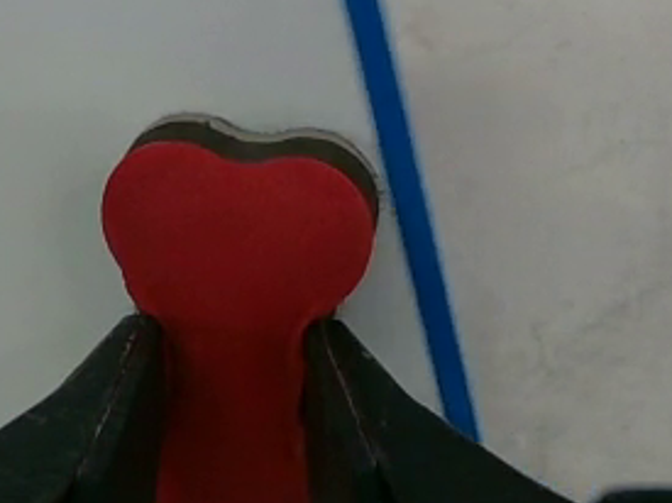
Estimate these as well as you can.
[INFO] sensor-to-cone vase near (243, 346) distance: No cone vase in this image.
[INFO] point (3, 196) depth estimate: 14.1 cm.
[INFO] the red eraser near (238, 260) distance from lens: 13.5 cm.
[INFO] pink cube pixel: No pink cube in this image.
